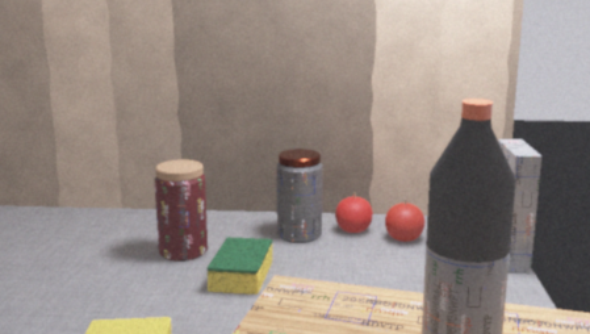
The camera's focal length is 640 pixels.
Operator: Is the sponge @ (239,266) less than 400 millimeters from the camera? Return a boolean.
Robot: False
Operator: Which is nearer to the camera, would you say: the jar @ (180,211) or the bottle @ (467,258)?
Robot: The bottle
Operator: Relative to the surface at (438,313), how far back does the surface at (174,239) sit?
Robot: Roughly 328 millimeters
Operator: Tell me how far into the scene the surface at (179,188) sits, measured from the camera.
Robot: Roughly 975 millimeters
